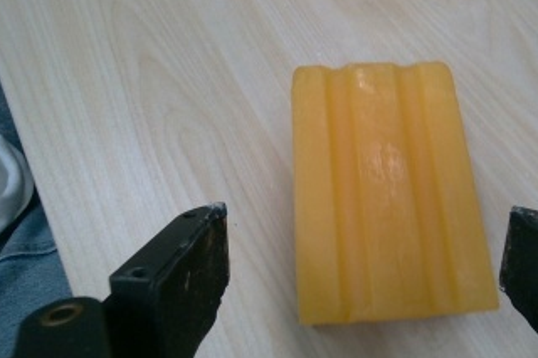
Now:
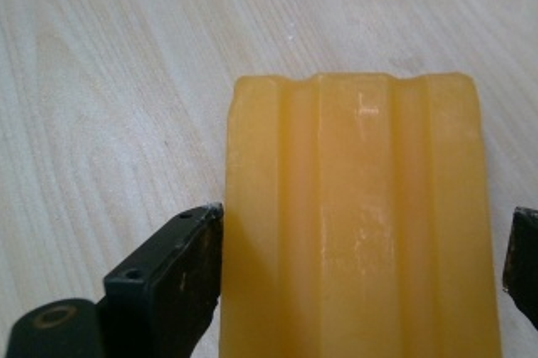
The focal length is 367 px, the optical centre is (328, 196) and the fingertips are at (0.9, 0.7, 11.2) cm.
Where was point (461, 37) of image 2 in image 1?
[437, 51]
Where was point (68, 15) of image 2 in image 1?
[160, 43]
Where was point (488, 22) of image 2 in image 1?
[455, 42]
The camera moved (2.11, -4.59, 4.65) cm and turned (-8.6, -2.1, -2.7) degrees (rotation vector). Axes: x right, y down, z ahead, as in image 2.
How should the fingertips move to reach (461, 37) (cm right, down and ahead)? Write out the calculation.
In image 1: (437, 51)
Lens distortion: small
Without the rotation = (437, 51) rotated by (8.6, 2.1, 2.7) degrees = (469, -13)
Shift in y = -13 − 37 = -50 px
Pixels from centre = -13 − 196 = -209 px
Depth = (focal length × move down − pixels from centre × move ahead) / shift = (367 × (-4.59) − (-209) × 4.65) / (-50) = (-1684.53 − (-971.85)) / (-50) = -712.68 / (-50) = 14.3 cm
Right of the camera = (x − centre x) × depth / focal length = (461 − 328) × 14.3 / 367 = 5.2 cm
Down from the camera = (y − centre y) × depth / focal length = (37 − 196) × 14.3 / 367 = -6.2 cm
From the fingertips = (right, down, depth) − fingertips = (5.2, -6.2, 14.3) − (0.9, 0.7, 11.2) = (4.3, -6.9, 3.1) cm
Would closing now pinch that exact spot? no
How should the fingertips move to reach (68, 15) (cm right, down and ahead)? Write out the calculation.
In image 1: (160, 43)
Lens distortion: small
Without the rotation = (160, 43) rotated by (8.6, 2.1, 2.7) degrees = (172, -32)
Shift in x = 172 − 68 = 104 px
Pixels from centre = 172 − 328 = -156 px
Depth = (focal length × move right − pixels from centre × move ahead) / shift = (367 × 2.11 − (-156) × 4.65) / 104 = (774.37 − (-725.4)) / 104 = 1499.77 / 104 = 14.4 cm
Right of the camera ≈ -10.4 cm
Down from the camera ≈ -7.2 cm
From the fingertips = (right, down, depth) − fingertips = (-10.4, -7.2, 14.4) − (0.9, 0.7, 11.2) = (-11.3, -7.9, 3.2) cm
Would closing now pinch that exact spot? no
